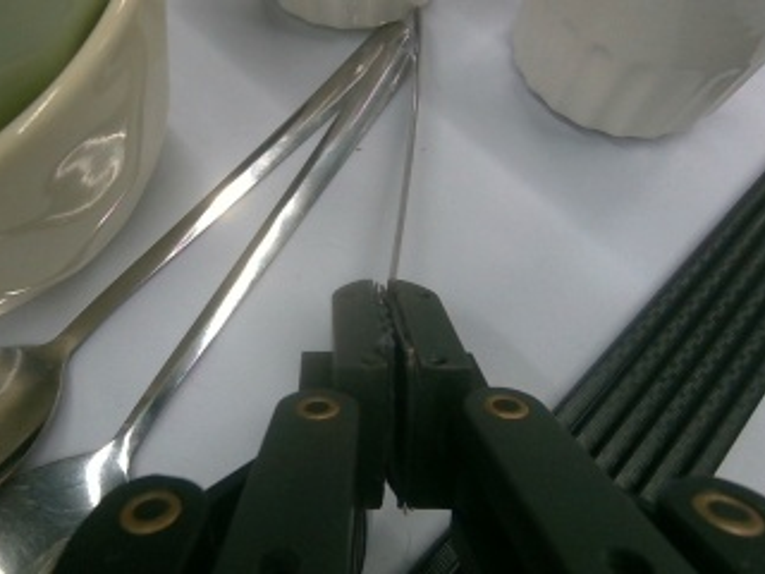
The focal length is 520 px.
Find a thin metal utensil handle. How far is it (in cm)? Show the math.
Position in the image: (364, 104)
Endpoints: (121, 445), (410, 40)
Size in the image = sqrt((410 - 121)^2 + (445 - 40)^2) = 498 px
Actual size: about 13.8 cm
Distance = focal length * actual size / size in the image = 520 * 13.8 / 498 = 14.4 cm
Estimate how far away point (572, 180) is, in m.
0.141
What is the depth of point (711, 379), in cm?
11.9
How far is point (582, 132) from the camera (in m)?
0.147
